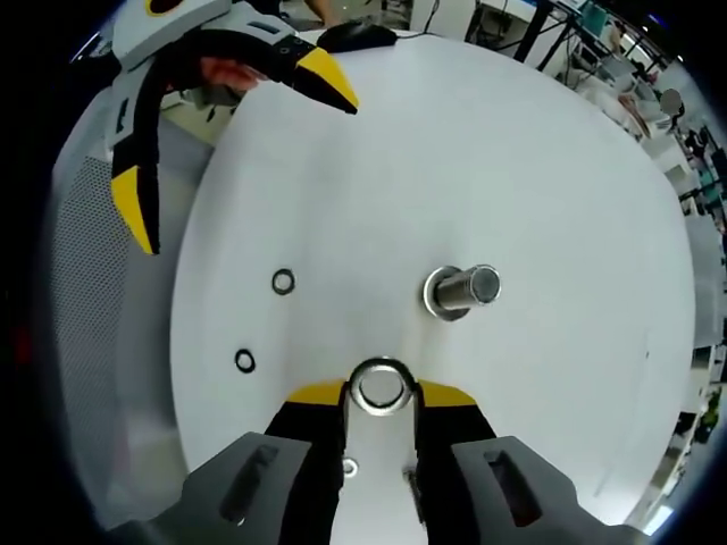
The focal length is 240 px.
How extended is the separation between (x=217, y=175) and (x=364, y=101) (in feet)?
0.527

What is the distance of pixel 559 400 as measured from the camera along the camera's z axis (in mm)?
152

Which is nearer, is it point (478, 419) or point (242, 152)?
point (478, 419)

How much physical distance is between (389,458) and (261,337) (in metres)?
0.133

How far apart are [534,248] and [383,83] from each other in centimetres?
22.9

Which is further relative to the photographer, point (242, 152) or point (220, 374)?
point (242, 152)

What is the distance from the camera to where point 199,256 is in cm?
16.8

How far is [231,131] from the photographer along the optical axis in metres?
0.189

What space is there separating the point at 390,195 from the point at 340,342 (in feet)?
0.374

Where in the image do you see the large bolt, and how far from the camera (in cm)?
(460, 287), 10.9 cm

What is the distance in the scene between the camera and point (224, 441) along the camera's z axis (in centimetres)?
14.3

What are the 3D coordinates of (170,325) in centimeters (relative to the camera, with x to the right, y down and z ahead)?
(-18.2, 4.3, 15.9)

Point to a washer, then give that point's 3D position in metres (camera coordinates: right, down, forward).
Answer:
(358, 385), at (-0.007, 0.059, 0.123)

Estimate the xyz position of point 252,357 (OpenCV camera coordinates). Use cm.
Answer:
(-8.8, 5.9, 15.6)

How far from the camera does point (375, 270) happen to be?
16.8 centimetres

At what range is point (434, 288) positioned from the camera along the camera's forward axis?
0.498ft

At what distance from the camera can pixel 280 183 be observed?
0.585 feet

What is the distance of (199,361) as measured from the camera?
6.08 inches
